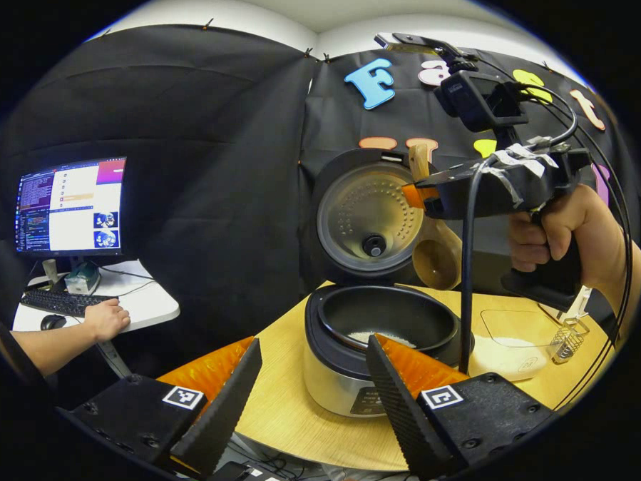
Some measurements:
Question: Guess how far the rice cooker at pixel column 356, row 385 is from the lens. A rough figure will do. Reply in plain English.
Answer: Along the camera's viewing axis, the rice cooker at pixel column 356, row 385 is 17 cm out.

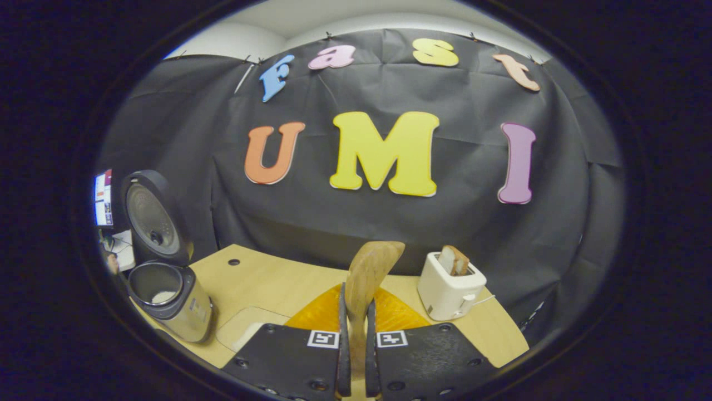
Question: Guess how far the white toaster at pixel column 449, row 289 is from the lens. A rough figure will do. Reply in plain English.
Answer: Along the camera's viewing axis, the white toaster at pixel column 449, row 289 is 34 cm out.

